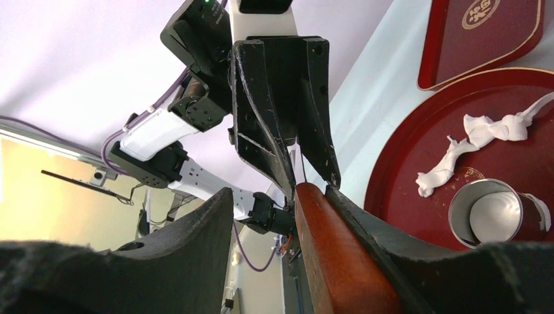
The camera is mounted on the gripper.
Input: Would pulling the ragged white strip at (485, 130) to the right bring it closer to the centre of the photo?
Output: no
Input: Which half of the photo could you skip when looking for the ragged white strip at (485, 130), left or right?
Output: left
